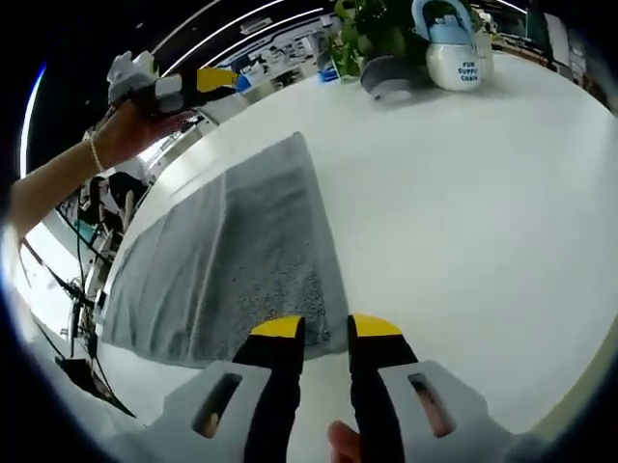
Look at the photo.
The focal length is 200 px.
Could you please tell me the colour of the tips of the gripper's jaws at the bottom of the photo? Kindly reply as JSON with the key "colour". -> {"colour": "yellow"}
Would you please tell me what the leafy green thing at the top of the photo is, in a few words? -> A potted plant
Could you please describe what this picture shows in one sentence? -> A gripper with yellow-tipped jaws faces a grey towel spread on a white table, while a person's hand holds another yellow-tipped gripper at the left and a plant and a light-blue and white container stand at the back.
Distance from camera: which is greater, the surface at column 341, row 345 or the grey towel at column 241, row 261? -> grey towel at column 241, row 261
